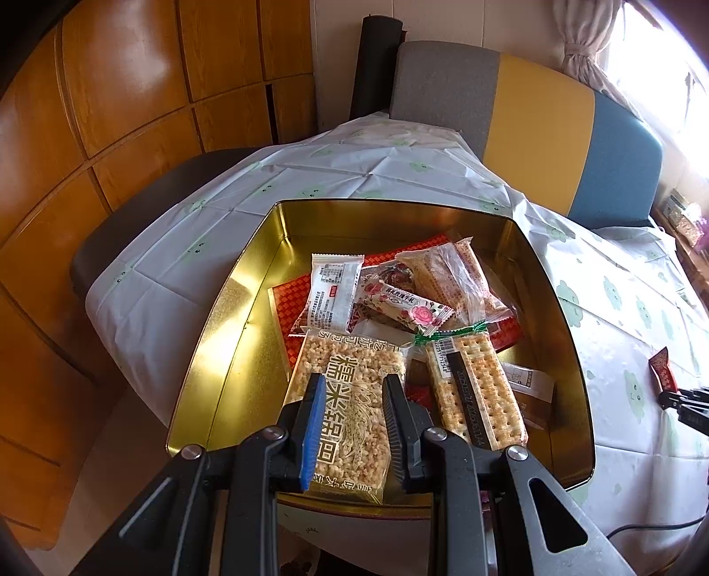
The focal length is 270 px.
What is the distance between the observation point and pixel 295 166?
0.462 metres

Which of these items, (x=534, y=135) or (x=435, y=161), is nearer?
(x=435, y=161)

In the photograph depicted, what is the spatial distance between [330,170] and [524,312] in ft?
1.261

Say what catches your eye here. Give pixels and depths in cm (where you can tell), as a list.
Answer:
- red patterned sheet (293, 301): 24.8 cm
- white sachet (333, 295): 23.0 cm
- gold tin (231, 337): 21.5 cm
- chair (545, 129): 58.4 cm
- clear-wrapped puffed rice bar (350, 399)
- rose-printed packet (408, 306): 20.0 cm

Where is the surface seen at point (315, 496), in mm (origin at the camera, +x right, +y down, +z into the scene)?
(-24, 123, 149)

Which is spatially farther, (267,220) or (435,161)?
(435,161)

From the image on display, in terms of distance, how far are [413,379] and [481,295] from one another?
86mm

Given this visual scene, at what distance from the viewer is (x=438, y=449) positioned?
70 mm

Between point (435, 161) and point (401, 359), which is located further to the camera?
point (435, 161)

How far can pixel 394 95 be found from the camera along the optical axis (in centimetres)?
76.1

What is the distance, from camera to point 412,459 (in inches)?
2.78

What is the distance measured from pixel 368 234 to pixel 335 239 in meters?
0.039

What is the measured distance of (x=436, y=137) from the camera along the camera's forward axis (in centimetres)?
60.5

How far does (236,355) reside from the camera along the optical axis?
21.9cm

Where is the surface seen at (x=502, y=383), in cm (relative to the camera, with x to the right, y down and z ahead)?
(9.3, 4.6, 14.7)

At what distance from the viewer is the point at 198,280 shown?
0.283 meters

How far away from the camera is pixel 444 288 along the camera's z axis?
205mm

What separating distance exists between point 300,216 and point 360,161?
25.0 centimetres
